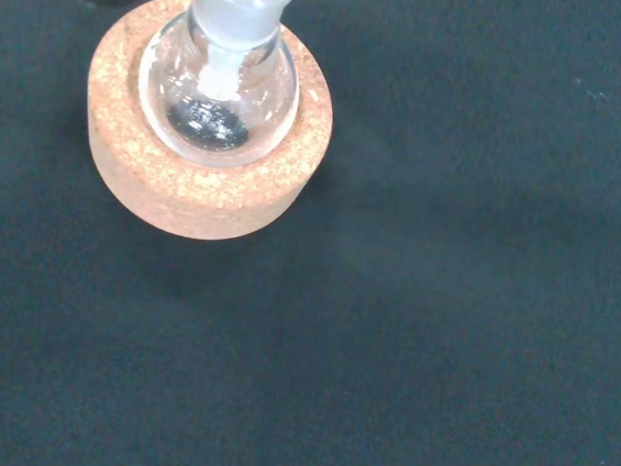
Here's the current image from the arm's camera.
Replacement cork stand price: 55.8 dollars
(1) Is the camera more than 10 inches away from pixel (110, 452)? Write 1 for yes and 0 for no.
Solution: 0
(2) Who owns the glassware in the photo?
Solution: I can't tell from the photo who owns the glassware.
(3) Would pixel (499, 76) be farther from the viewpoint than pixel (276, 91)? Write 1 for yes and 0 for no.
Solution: 1
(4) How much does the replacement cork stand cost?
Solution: The replacement cork stand costs 55.8 dollars.
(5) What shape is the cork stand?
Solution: The cork stand is a round ring.
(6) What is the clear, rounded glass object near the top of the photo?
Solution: It looks like a round-bottom flask.
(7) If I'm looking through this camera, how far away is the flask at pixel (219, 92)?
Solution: approximately 7.9 inches
